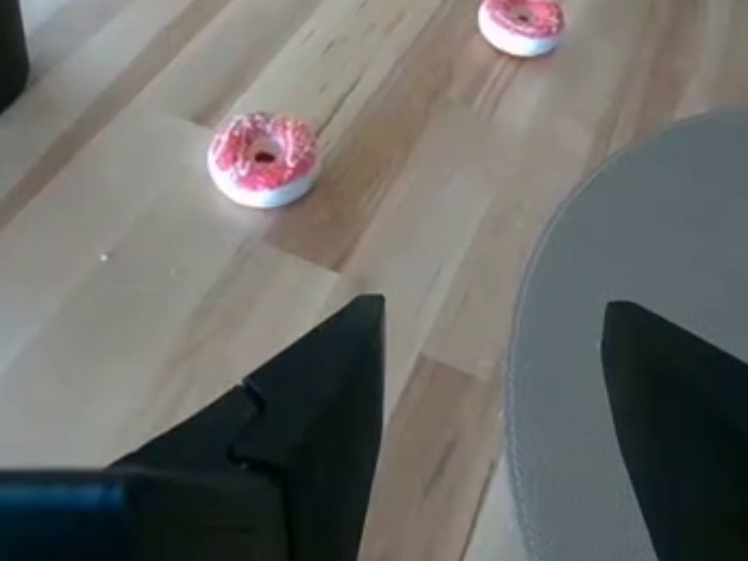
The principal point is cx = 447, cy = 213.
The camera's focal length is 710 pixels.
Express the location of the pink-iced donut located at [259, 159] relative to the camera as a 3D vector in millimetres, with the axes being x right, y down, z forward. (-88, -26, 331)
